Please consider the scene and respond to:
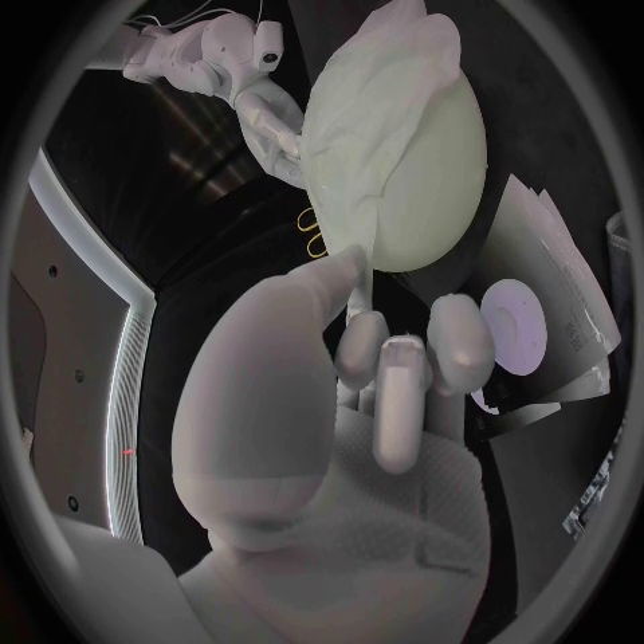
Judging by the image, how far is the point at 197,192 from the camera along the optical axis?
936 millimetres

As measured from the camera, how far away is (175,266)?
1.192 metres

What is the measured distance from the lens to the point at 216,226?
1.127 metres

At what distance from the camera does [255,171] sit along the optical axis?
3.280 feet

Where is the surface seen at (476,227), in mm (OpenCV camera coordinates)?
(180, -90, 156)

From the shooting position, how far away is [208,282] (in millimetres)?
1079

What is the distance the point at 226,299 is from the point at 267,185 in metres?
0.670

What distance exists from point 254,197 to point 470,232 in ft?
4.212

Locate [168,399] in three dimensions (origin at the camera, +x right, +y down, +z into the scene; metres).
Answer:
(-0.949, 0.370, 0.845)

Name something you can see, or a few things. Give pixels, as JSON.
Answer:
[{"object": "balloon", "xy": [436, 176]}]

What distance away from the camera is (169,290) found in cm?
122.4

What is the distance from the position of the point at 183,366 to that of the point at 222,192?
3.108 feet

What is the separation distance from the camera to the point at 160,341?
1045 mm

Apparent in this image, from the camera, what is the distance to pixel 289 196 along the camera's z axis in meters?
1.099

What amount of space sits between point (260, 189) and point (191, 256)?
0.696m
